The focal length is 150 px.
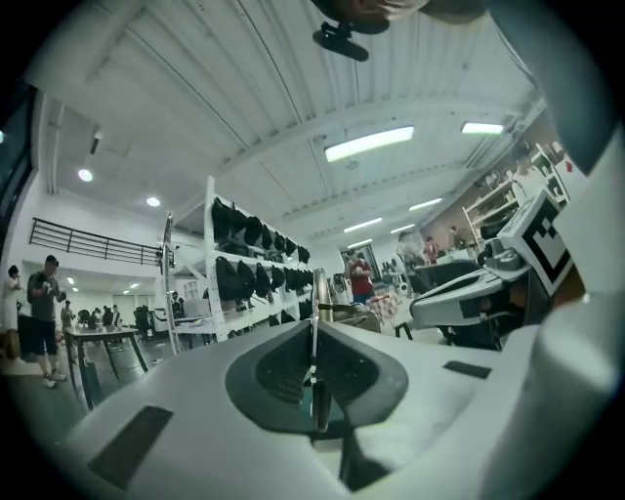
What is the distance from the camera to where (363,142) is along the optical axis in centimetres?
146.6

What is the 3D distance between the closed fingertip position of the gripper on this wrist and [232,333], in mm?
813

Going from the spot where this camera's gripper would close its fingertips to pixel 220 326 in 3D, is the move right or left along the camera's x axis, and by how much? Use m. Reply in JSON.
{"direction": "left", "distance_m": 0.473}

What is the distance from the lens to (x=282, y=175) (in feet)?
7.316

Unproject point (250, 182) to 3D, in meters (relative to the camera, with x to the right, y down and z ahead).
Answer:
(-0.978, -1.091, 2.165)

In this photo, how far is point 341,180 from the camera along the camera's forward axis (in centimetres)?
270.3

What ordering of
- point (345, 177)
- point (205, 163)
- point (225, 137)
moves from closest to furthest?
point (225, 137) < point (205, 163) < point (345, 177)

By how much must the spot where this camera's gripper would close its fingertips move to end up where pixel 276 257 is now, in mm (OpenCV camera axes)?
(-438, 47, 1711)

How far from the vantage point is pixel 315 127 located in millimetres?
1367

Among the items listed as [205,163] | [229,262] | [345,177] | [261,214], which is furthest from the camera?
[261,214]

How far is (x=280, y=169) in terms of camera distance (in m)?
2.091

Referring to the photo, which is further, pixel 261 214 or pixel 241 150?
pixel 261 214

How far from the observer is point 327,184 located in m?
2.734

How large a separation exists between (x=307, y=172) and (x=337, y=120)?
1.052 m

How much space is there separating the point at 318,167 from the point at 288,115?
1.035 m

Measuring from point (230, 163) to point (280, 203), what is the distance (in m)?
1.467

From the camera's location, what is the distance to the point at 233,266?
0.905 meters

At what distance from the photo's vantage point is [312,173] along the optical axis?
234.6 centimetres

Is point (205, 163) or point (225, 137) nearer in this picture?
point (225, 137)

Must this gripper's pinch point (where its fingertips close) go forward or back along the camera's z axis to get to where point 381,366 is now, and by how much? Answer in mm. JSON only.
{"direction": "back", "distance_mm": 52}

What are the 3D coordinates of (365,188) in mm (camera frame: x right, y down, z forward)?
(1243, -1377, 3098)

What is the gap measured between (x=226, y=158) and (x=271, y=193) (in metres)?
1.103

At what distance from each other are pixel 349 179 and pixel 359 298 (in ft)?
7.441

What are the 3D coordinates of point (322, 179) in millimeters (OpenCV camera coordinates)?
(216, -1297, 2558)

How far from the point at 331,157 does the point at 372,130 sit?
81.4 cm

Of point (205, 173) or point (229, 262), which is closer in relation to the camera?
point (229, 262)

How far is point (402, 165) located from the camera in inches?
99.24
